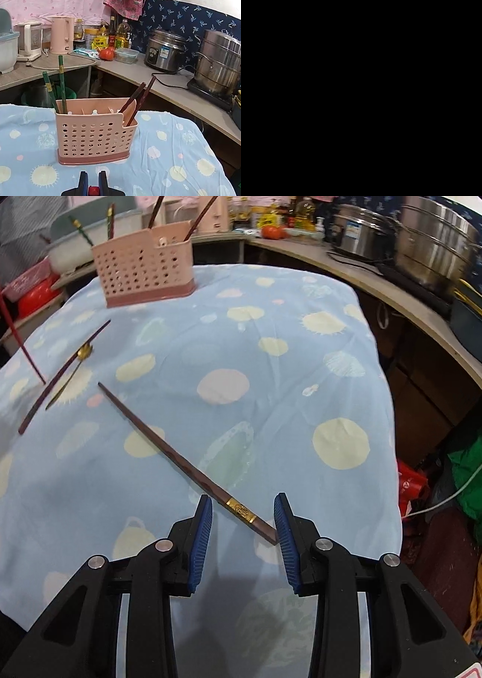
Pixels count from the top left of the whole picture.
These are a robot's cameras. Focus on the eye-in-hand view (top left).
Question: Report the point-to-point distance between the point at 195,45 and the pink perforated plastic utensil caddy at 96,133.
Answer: Approx. 1126mm.

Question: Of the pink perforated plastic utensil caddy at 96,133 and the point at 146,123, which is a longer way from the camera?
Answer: The point at 146,123.

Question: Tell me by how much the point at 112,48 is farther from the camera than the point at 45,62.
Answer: Approx. 305mm.

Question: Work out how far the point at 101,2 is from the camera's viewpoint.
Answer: Approx. 1273mm.

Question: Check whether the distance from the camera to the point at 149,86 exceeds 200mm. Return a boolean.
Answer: True

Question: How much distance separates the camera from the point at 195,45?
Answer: Approx. 1169mm.

